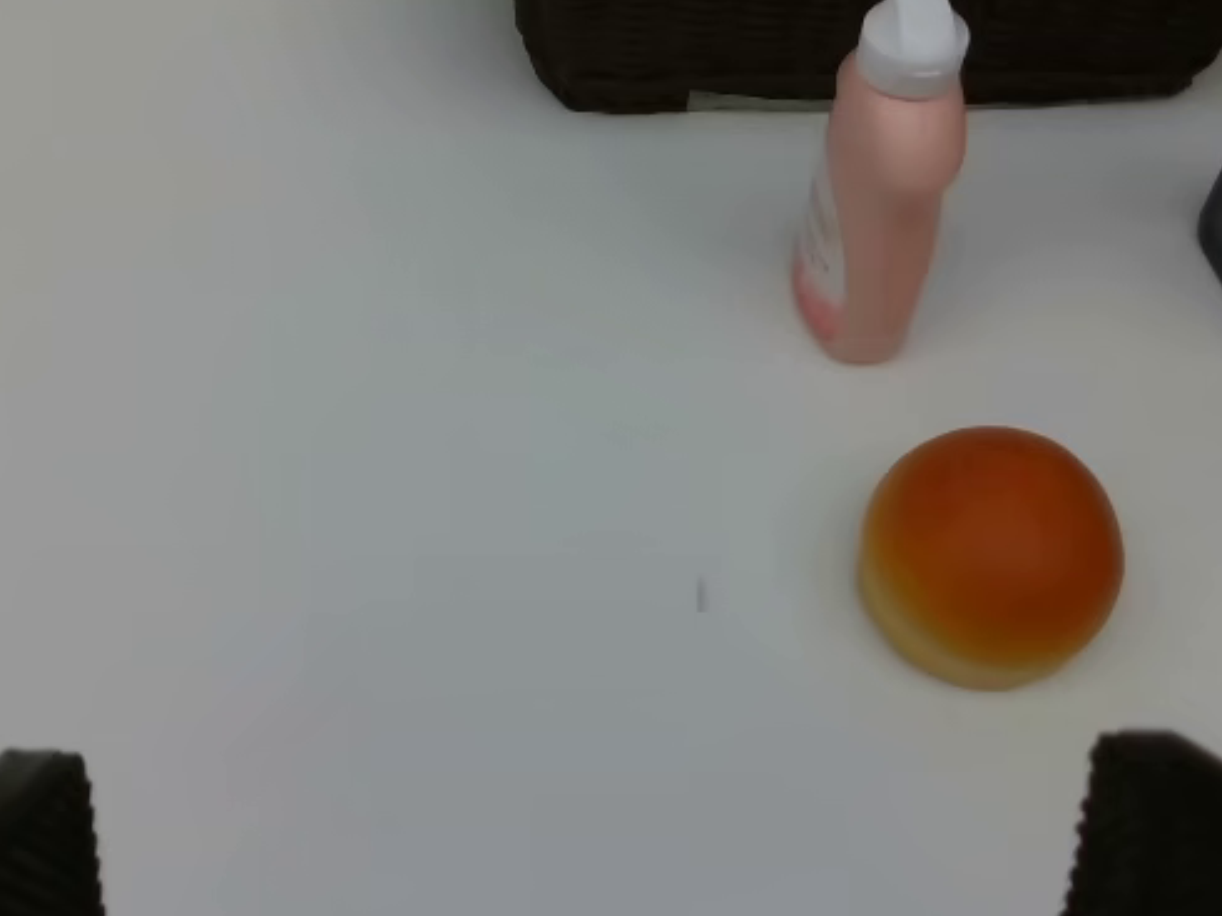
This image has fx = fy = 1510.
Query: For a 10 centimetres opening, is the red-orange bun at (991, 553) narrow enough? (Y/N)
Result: Y.
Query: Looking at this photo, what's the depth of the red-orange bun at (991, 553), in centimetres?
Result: 38.6 centimetres.
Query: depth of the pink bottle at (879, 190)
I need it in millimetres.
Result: 421 millimetres.
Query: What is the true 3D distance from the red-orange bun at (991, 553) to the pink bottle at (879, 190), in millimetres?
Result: 105 millimetres.
